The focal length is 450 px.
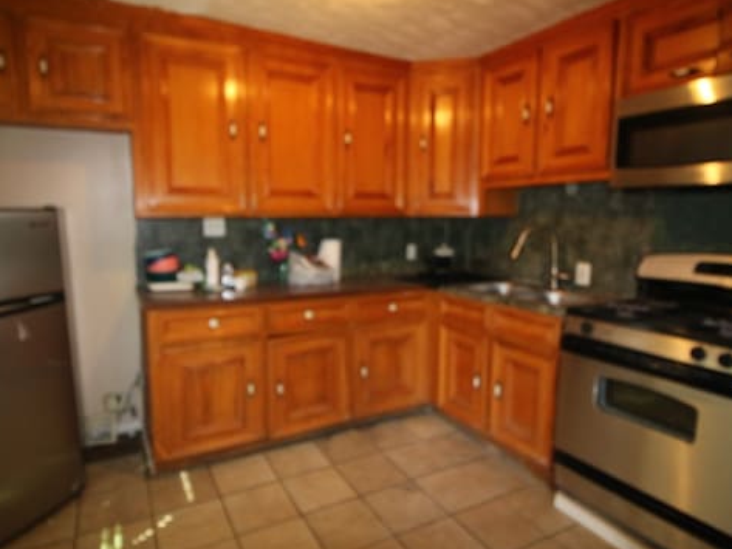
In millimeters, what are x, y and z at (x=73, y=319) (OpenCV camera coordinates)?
(-1556, 239, 2355)

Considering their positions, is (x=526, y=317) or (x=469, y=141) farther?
(x=469, y=141)

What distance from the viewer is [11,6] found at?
1.88 meters

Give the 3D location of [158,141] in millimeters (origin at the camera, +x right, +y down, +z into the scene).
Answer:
(-1029, -659, 2207)

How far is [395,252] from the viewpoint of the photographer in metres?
3.27

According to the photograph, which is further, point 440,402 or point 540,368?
point 440,402

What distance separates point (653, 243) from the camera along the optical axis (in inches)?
86.8

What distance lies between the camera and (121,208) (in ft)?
7.87

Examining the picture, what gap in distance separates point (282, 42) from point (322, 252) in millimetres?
1222

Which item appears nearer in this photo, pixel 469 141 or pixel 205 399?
pixel 205 399

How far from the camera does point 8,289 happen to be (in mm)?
1693

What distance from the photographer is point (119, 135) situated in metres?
2.37

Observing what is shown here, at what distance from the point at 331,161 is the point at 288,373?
125 centimetres

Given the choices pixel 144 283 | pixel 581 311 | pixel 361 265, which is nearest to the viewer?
pixel 581 311

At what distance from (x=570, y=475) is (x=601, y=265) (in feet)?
3.60

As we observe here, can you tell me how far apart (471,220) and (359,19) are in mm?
1600

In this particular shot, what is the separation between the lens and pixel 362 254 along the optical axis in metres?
3.15

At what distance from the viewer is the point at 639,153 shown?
76.7 inches

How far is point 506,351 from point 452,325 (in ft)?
1.39

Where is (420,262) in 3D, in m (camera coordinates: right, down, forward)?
(0.40, -0.09, 3.36)

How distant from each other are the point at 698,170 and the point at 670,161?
124 millimetres

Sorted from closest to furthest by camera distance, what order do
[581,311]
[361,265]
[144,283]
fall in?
[581,311], [144,283], [361,265]

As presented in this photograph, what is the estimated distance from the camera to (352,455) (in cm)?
243
